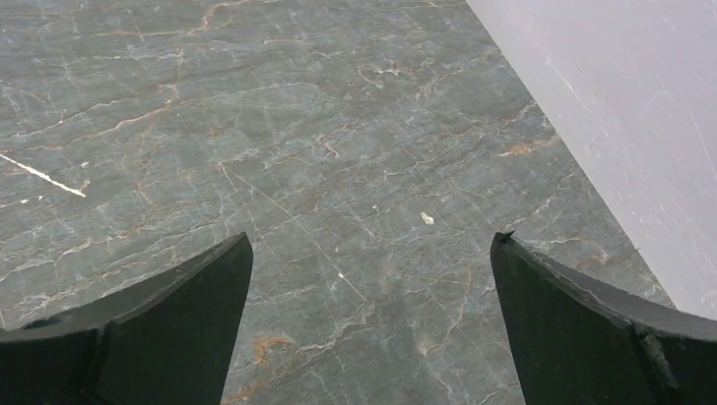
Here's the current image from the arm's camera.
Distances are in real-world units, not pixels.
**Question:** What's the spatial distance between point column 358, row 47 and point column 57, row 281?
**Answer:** Roughly 0.279 m.

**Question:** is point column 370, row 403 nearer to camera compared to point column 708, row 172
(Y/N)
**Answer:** Y

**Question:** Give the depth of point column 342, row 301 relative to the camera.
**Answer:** Looks like 0.231 m.

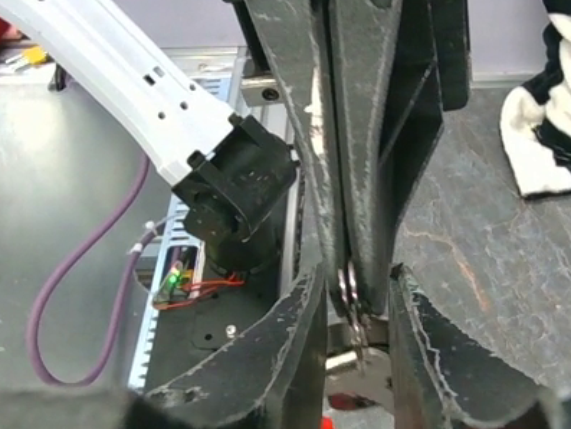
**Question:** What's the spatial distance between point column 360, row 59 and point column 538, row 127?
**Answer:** Roughly 0.537 m.

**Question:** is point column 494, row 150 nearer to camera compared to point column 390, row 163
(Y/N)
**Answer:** N

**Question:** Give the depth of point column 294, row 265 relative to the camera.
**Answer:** Looks like 0.581 m.

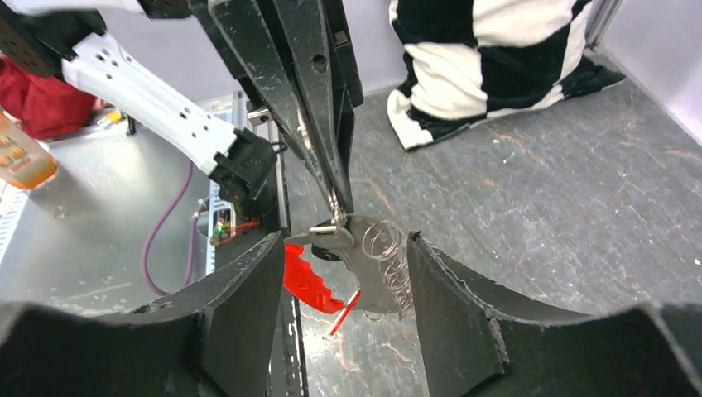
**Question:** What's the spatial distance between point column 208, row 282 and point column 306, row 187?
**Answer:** Roughly 0.523 m.

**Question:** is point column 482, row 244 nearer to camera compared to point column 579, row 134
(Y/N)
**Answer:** Y

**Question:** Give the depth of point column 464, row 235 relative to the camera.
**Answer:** Looks like 0.538 m.

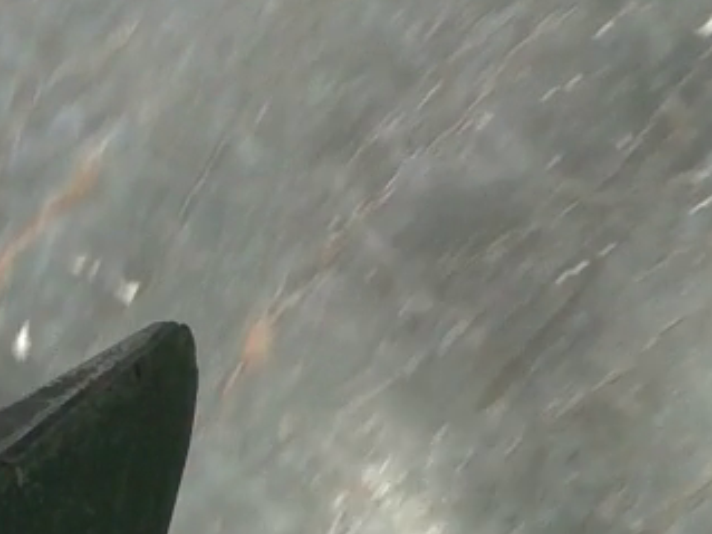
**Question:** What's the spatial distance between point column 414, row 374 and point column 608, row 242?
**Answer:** Roughly 0.095 m.

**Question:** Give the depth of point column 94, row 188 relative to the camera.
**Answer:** Looks like 0.416 m.

